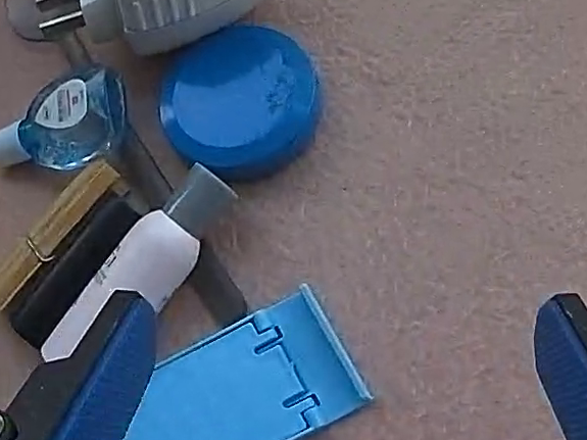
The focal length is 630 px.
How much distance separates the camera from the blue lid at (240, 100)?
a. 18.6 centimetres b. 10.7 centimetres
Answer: a
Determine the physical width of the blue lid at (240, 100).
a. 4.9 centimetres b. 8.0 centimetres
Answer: a
